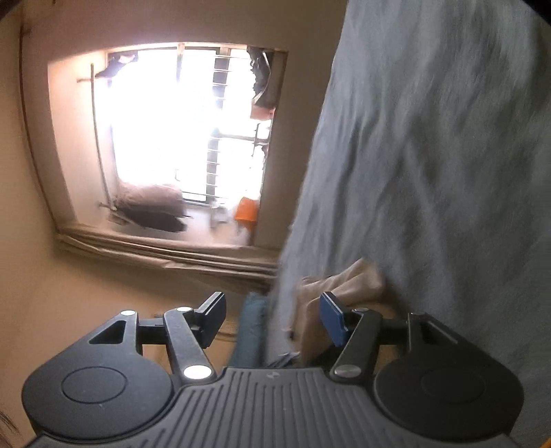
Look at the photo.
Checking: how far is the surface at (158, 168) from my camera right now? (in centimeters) Close to 237.5 cm.
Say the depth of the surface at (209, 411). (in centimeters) Approximately 4.2 cm.
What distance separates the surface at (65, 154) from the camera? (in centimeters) About 152.5 cm from the camera.
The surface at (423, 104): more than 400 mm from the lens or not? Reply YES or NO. NO.
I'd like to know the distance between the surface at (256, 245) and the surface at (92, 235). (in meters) Estimated: 1.465 m.
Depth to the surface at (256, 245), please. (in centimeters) The camera is 206.6 cm from the surface at (256, 245).
